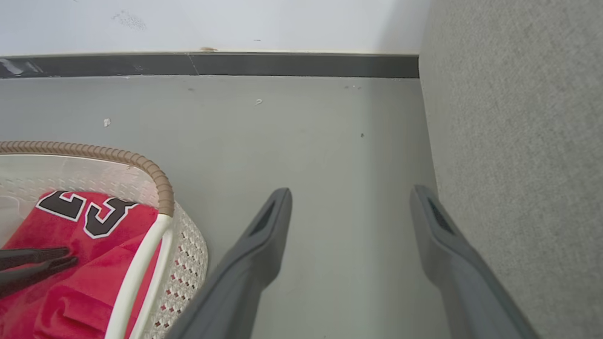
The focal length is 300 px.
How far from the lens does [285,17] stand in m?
0.44

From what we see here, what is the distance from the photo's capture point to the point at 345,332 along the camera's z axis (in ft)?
1.04

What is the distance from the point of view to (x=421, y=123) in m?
0.45

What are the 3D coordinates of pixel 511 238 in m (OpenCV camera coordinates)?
(0.106, 0.034, 0.141)

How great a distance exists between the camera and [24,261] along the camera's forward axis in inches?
11.10

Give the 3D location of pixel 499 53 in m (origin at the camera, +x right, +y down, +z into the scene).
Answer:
(0.110, -0.065, 0.160)

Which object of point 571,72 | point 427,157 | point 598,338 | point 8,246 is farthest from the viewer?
point 427,157

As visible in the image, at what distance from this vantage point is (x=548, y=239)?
0.380 feet

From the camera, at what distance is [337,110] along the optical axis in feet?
1.56

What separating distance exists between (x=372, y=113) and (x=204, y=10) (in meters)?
0.28

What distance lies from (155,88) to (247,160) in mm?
227

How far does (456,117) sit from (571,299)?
144 millimetres

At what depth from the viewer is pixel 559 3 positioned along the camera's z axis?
0.399 feet

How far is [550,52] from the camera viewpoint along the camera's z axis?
0.12m

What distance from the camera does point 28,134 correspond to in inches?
20.39

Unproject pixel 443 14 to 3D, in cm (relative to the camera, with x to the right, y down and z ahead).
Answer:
(12.1, -13.3, 25.3)

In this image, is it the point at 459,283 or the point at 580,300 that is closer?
the point at 459,283

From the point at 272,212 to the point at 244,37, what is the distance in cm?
44.0

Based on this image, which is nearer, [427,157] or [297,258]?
[297,258]

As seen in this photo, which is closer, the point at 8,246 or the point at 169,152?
the point at 8,246

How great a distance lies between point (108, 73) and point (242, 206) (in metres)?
0.37

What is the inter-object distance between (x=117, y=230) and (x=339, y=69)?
37.7 cm

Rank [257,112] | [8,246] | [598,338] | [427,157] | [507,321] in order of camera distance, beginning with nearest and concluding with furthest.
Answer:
[507,321], [598,338], [8,246], [427,157], [257,112]
